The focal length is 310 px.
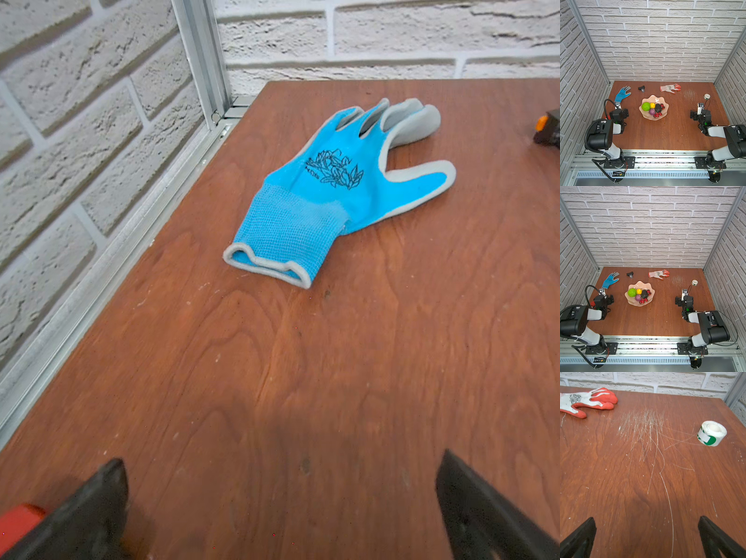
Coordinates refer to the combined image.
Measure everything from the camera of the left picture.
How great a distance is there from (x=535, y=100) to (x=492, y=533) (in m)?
0.354

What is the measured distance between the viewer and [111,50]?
11.07 inches

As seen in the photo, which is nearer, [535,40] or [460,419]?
[460,419]

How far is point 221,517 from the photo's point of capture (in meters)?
0.132

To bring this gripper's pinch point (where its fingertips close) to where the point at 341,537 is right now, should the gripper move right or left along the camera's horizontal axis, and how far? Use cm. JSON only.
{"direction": "right", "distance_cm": 2.3}

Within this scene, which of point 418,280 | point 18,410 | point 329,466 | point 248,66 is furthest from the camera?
point 248,66

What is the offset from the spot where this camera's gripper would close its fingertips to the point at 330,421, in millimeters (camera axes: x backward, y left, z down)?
(-55, -24, 10)

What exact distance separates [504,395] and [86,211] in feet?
1.064

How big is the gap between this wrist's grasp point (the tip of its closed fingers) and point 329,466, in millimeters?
54

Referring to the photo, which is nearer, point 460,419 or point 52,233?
point 460,419

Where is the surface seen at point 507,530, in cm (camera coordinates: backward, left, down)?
(-6.3, -4.7, 4.8)

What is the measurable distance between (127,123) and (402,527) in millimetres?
355

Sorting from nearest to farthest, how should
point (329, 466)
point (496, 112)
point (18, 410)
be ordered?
point (329, 466) → point (18, 410) → point (496, 112)

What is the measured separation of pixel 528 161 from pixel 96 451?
1.092 feet

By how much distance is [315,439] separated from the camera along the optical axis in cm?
14.4

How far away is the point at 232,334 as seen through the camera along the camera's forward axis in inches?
7.32

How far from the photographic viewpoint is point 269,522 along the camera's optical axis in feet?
0.419

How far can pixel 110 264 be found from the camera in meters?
0.286

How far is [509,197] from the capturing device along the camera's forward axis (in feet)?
0.706

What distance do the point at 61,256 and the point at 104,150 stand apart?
0.096 metres

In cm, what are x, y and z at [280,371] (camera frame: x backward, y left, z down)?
(-16.7, 0.0, 4.6)

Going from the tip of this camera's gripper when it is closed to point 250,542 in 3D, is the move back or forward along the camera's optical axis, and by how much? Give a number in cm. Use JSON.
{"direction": "forward", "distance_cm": 3.2}

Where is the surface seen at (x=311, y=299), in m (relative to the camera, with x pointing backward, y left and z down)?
(-0.191, -0.019, 0.012)

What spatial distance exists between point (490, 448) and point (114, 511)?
0.470 feet

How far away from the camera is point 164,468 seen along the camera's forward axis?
0.147m

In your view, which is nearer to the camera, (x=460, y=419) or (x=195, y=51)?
(x=460, y=419)

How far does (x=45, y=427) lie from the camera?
0.169m
